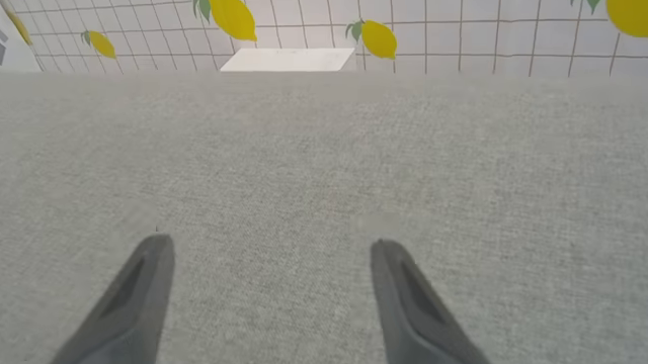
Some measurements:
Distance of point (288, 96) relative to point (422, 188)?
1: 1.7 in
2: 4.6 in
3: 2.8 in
2
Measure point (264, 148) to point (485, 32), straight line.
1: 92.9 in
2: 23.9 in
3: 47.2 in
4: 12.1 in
2
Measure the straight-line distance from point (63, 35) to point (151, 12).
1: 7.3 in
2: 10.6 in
2
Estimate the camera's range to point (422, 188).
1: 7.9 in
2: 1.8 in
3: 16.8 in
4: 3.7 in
1
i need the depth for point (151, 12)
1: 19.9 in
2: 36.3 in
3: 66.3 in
2
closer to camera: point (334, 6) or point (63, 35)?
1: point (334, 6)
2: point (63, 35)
1
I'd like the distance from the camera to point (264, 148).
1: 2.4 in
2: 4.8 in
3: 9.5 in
3
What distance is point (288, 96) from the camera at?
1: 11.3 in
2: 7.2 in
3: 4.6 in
1
